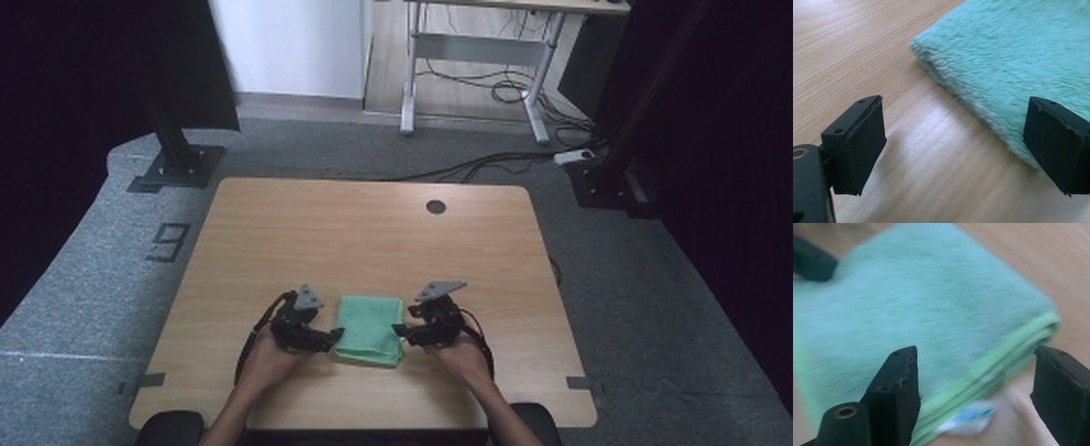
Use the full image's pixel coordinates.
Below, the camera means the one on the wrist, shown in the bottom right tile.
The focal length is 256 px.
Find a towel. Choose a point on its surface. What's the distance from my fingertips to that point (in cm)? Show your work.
Where the fingertips would meet: pixel (974, 365), depth ≈ 11.2 cm
Towel: pixel (912, 310), depth ≈ 14.5 cm
Ahead = object depth − fingertip depth = 14.5 − 11.2 = 3.3 cm
Right of the fingertips ≈ -3.3 cm
Down from the fingertips ≈ -2.9 cm
Total distance = √(ahead² + right² + down²) = √(3.3² + (-3.3)² + (-2.9)²) = 5.5 cm
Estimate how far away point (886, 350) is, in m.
0.134
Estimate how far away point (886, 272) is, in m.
0.165
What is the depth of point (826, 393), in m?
0.123
